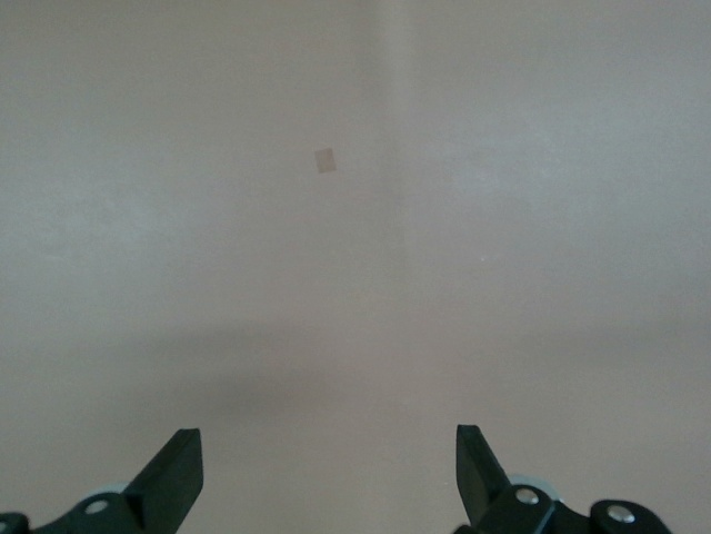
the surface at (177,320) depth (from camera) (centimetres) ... 58.3
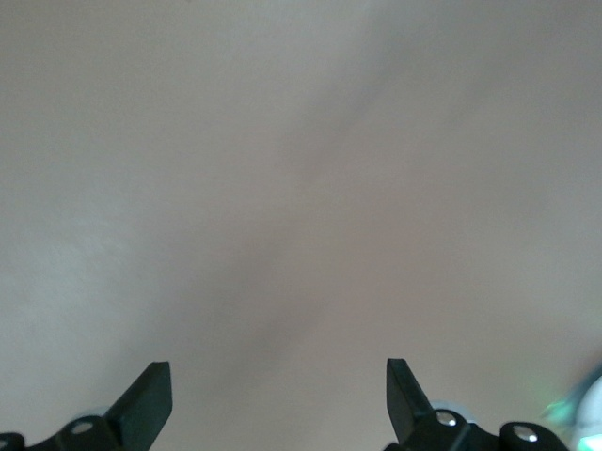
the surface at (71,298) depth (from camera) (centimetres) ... 32.8
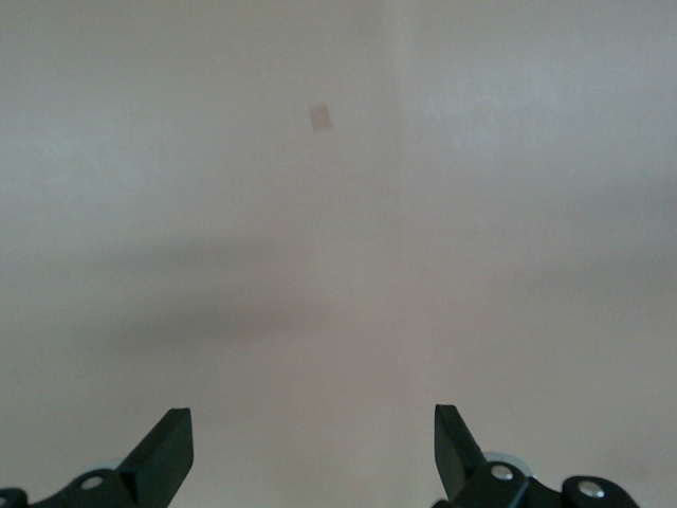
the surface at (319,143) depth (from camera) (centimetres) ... 51.3
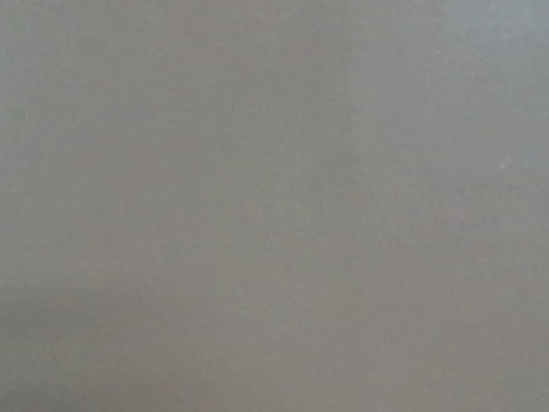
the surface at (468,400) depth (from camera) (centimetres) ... 58.9
